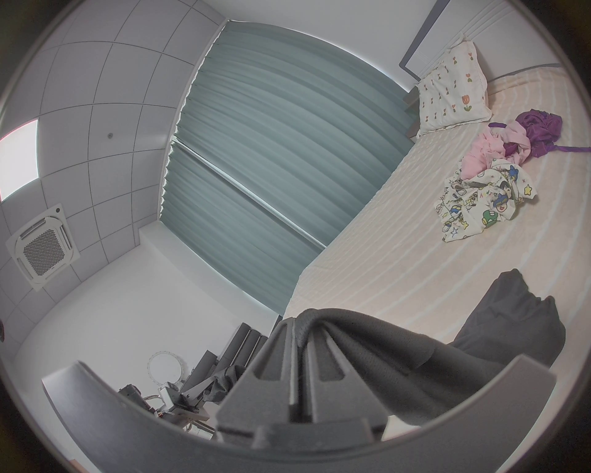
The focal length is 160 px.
The distance between the lens and the spot at pixel (158, 323) is 1.66m.
In this image, the depth of the spot at pixel (280, 211) is roughly 1.79m.
Going straight from the spot at pixel (158, 323) to the spot at pixel (313, 186) covers 2.74m.
In this image, the depth of the spot at pixel (313, 186) is roughly 1.57m.
The distance between the lens and the spot at pixel (288, 252) is 2.01m.
In this image, the depth of the spot at pixel (190, 200) is roughly 2.07m.
Taking depth into account, the spot at pixel (288, 252) and the spot at pixel (190, 200) are 1.62m apart.
